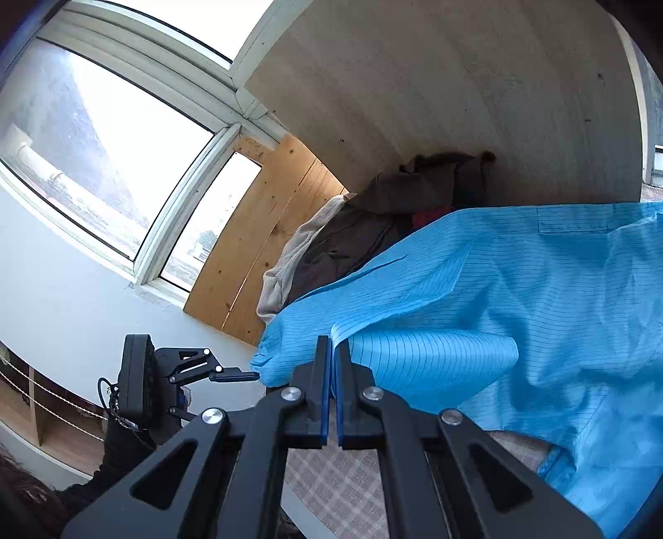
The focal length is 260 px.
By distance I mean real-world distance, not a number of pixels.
Operator: how far between the point at (429,67) and the point at (448,76)
A rough figure will do.
Robot: 1 inch
Operator: Does the gap between the lens and the point at (272,292) exceed 50 inches? Reply YES or NO.
Robot: NO
Operator: How much farther off is the point at (407,220) than the point at (434,83)? A rough figure will do.
Robot: 6 inches
Operator: What's farther from the viewpoint: the point at (429,67) or the point at (371,239)?
Robot: the point at (371,239)
Operator: What's the distance to the point at (448,76) from the camera position? A rough figure will do.
Robot: 8 inches
